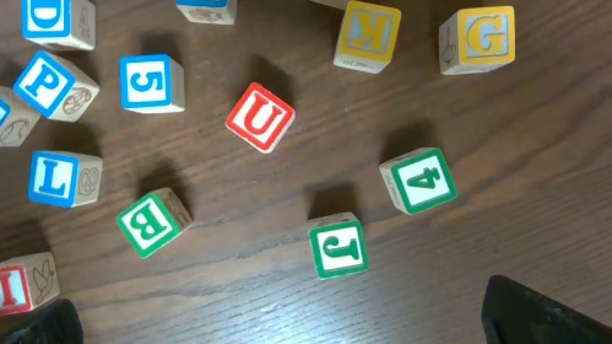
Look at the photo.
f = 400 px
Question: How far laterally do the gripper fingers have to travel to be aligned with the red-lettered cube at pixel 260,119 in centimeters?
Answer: left: 0.5 cm

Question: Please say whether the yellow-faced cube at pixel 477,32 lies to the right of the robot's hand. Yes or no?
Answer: yes

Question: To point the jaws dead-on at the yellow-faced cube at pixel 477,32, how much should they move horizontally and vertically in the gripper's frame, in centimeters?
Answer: right: 11.4 cm, up: 5.3 cm

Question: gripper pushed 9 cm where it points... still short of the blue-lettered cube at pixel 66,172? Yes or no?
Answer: yes

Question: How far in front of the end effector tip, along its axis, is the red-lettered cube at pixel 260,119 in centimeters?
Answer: 14.9 cm

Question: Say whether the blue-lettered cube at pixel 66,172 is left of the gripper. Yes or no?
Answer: yes

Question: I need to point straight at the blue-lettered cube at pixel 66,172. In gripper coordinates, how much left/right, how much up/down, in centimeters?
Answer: left: 12.2 cm, down: 2.5 cm

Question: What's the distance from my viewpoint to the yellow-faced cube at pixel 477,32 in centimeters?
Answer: 21.6 cm

